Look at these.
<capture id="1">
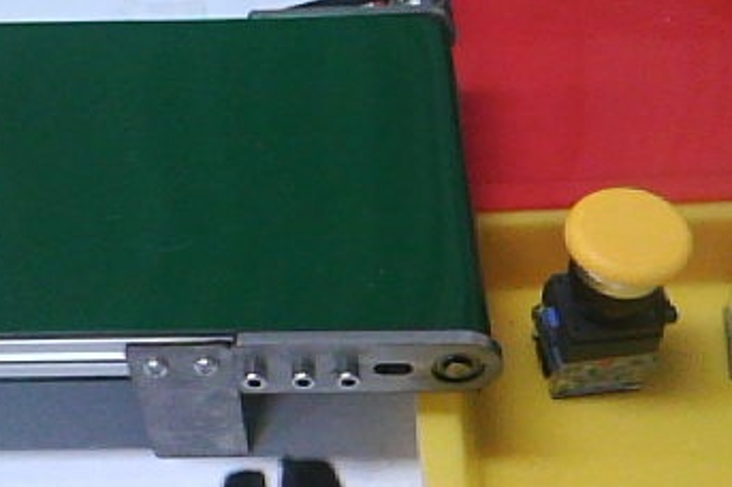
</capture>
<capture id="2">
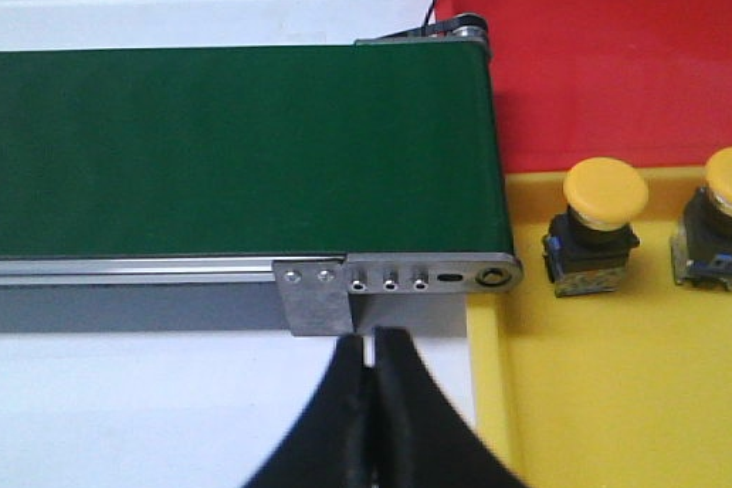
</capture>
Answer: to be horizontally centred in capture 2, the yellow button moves left.
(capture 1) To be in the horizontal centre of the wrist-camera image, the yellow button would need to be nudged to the left.
